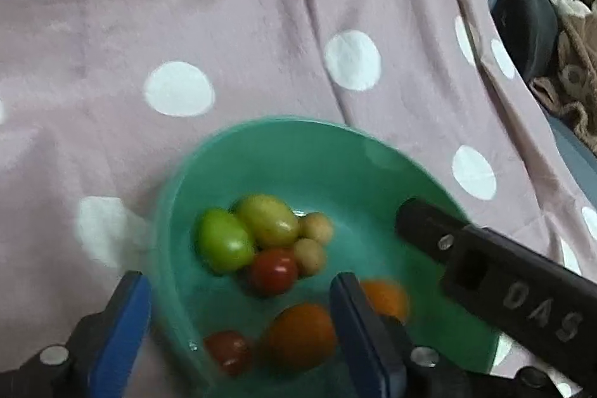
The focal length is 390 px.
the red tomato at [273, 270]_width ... 0.030 m
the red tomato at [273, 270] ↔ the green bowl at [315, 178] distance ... 0.083 m
